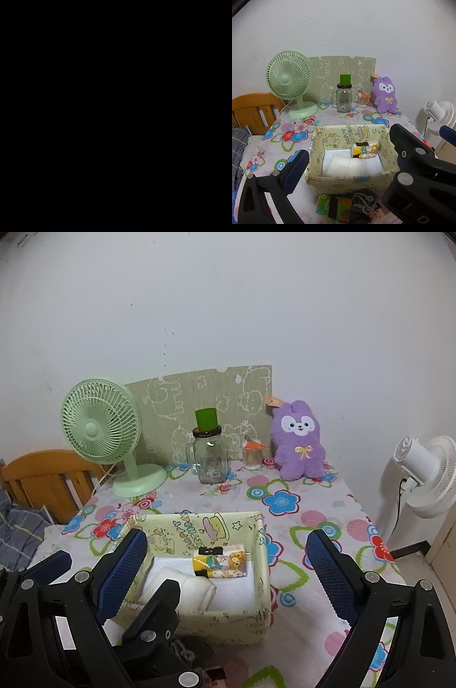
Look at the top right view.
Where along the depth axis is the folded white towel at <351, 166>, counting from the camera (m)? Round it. 0.23 m
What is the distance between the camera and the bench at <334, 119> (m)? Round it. 0.49 m
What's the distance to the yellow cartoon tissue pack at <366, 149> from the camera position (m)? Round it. 0.27 m
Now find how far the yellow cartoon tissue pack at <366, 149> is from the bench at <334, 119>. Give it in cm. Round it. 26 cm
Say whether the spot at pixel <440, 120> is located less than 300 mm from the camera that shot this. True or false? false
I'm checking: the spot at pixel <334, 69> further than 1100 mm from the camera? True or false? false
